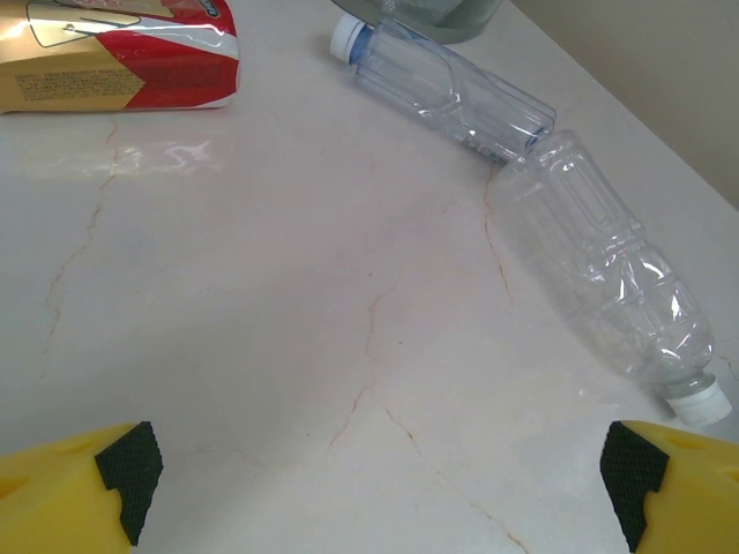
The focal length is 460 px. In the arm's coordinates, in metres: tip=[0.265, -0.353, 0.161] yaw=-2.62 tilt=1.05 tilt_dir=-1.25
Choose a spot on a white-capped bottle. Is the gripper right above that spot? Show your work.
White-capped bottle: pixel (413, 72)
Going straight down, the gripper lands at: (278, 509)
Error right in the image ≈ 0.065 m
Error up in the image ≈ 0.291 m
Image right, in the arm's axes = (cos(yaw), sin(yaw)) = (cos(-2.62), sin(-2.62)) = (-0.867, -0.498)
Image up, in the arm's axes = (-sin(yaw), cos(yaw)) = (0.498, -0.867)
Move = error right * image right + error up * image up = 0.065 * (-0.867, -0.498) + 0.291 * (0.498, -0.867) = (0.089, -0.285) m
Goal = tip + move = (0.265, -0.353) + (0.089, -0.285) = (0.354, -0.638) m
Distance to move = sqrt(0.089^2 + (-0.285)^2) = 0.299 m
Lined up (within 0.02 m)? 0.299 >= 0.02, so no
